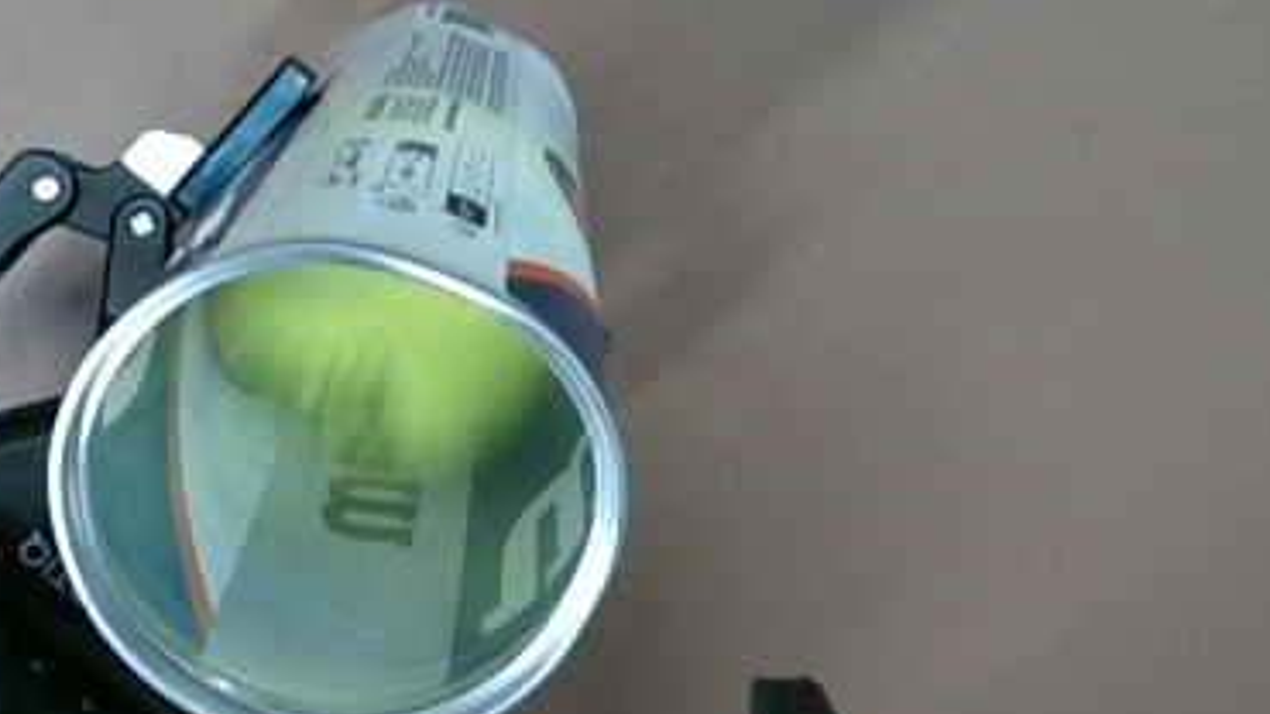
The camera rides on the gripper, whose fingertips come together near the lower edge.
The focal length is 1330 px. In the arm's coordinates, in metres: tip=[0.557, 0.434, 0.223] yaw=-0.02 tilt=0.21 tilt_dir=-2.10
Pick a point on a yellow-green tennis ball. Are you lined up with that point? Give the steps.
Yellow-green tennis ball: pixel (375, 355)
Where the gripper would land: (400, 536)
Error right in the picture ~ -0.006 m
Error up in the picture ~ 0.019 m
Picture right, in the arm's axes = (cos(yaw), sin(yaw)) = (cos(-0.02), sin(-0.02)) = (1.000, -0.020)
Picture up, in the arm's axes = (-sin(yaw), cos(yaw)) = (0.020, 1.000)
Move = error right * picture right + error up * picture up = -0.006 * (1.000, -0.020) + 0.019 * (0.020, 1.000) = (-0.006, 0.019) m
Target = tip + move = (0.557, 0.434) + (-0.006, 0.019) = (0.551, 0.453) m
Distance to move = sqrt((-0.006)**2 + 0.019**2) = 0.01992 m
Lined up (within 0.02 m)? 0.01992 < 0.02, so yes
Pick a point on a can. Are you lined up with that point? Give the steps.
Can: pixel (344, 489)
Where the gripper would land: (400, 536)
Error right in the picture ~ -0.010 m
Error up in the picture ~ 0.002 m
Picture right, in the arm's axes = (cos(yaw), sin(yaw)) = (cos(-0.02), sin(-0.02)) = (1.000, -0.020)
Picture up, in the arm's axes = (-sin(yaw), cos(yaw)) = (0.020, 1.000)
Move = error right * picture right + error up * picture up = -0.010 * (1.000, -0.020) + 0.002 * (0.020, 1.000) = (-0.010, 0.002) m
Target = tip + move = (0.557, 0.434) + (-0.010, 0.002) = (0.547, 0.436) m
Distance to move = sqrt((-0.010)**2 + 0.002**2) = 0.010 m
Lined up (within 0.02 m)? 0.010 < 0.02, so yes
